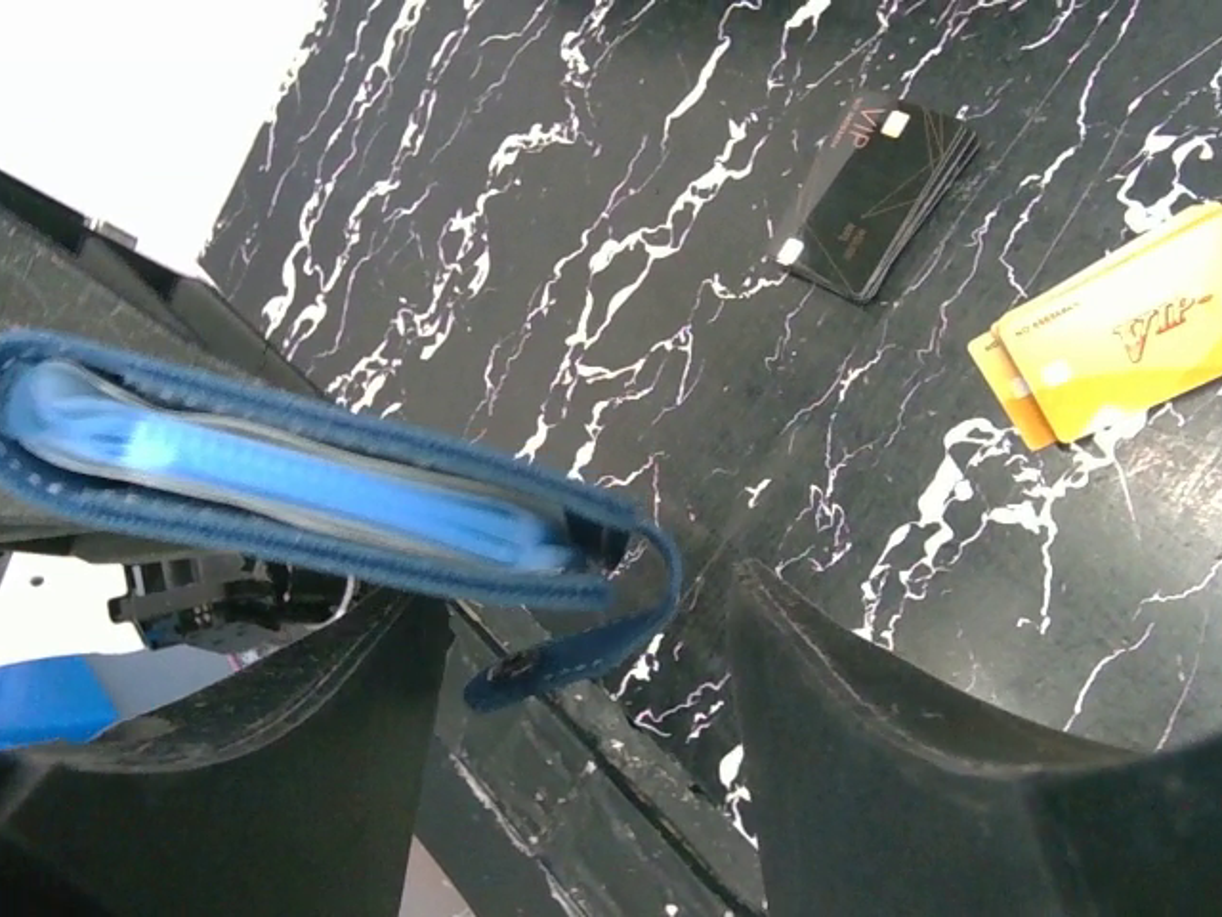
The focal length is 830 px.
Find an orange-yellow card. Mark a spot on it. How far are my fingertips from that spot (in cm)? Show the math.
Where the fingertips would meet: pixel (584, 573), depth ~ 14.9 cm
Orange-yellow card: pixel (1131, 335), depth ~ 31.2 cm
Forward = object depth - fingertip depth = 31.2 - 14.9 = 16.3 cm
Right of the fingertips ~ 20.6 cm
Down from the fingertips ~ -6.9 cm
Straight-line distance = sqrt(forward**2 + right**2 + down**2) = sqrt(16.3**2 + 20.6**2 + (-6.9)**2) = 27.2 cm
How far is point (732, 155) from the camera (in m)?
0.427
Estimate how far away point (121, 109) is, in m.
0.579
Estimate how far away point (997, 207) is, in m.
0.356
